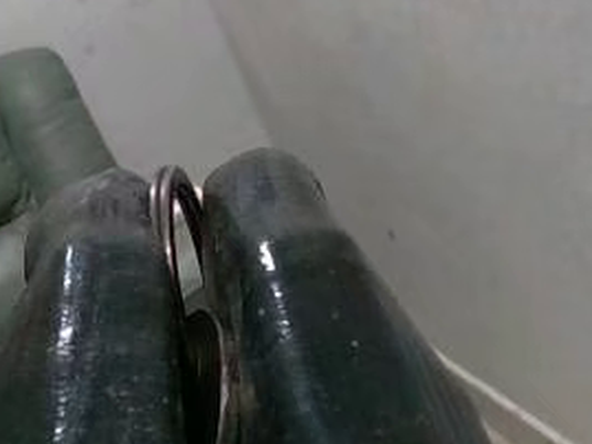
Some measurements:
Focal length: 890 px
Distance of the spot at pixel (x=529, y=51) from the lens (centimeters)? 94.8 centimeters
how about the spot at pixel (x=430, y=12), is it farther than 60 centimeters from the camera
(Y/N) Y
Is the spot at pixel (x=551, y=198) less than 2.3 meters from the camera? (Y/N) Y
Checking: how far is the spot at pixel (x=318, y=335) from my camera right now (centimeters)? 6.9 centimeters
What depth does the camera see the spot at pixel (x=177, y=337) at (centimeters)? 6.8 centimeters
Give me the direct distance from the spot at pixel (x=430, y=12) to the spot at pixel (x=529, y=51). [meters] 0.170 meters
